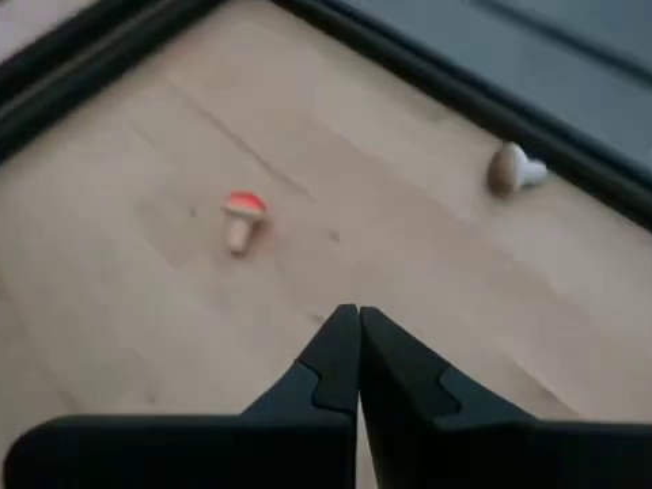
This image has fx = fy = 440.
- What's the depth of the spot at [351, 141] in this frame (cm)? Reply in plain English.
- From the lens, the spot at [351, 141] is about 30.0 centimetres away.
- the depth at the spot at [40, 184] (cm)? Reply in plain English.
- Measured from the camera, the spot at [40, 184] is 31.2 centimetres away.
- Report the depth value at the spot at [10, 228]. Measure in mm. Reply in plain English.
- From the viewpoint of this photo, the spot at [10, 228] is 297 millimetres away.
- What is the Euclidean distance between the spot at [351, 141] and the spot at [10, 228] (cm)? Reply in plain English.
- The direct distance between the spot at [351, 141] and the spot at [10, 228] works out to 24.1 centimetres.
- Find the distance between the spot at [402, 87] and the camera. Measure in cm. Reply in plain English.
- The estimated depth of the spot at [402, 87] from the camera is 31.6 centimetres.
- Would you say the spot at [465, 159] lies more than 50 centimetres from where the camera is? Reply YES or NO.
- NO
